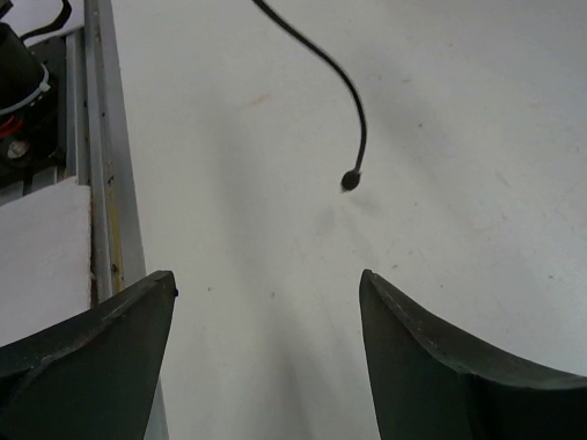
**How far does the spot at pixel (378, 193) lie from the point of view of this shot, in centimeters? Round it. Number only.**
27

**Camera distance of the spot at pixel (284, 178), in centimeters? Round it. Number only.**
29

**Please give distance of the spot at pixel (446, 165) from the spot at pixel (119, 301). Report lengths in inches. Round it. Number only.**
8

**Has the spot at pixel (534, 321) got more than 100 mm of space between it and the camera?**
Yep.

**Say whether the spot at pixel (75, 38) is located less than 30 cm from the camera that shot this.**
Nope.

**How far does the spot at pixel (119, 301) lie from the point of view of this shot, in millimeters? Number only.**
112

